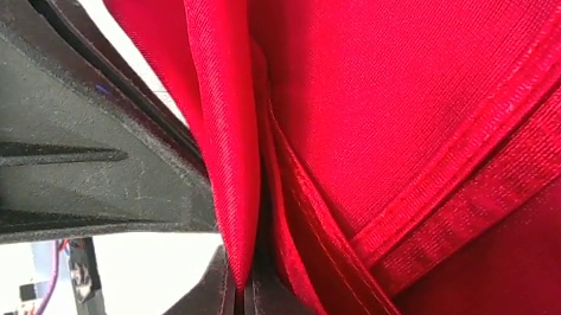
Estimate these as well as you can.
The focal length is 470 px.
1. How far would the fingers have to move in a straight line to touch the red cloth located at <414, 64>?
0.078 m
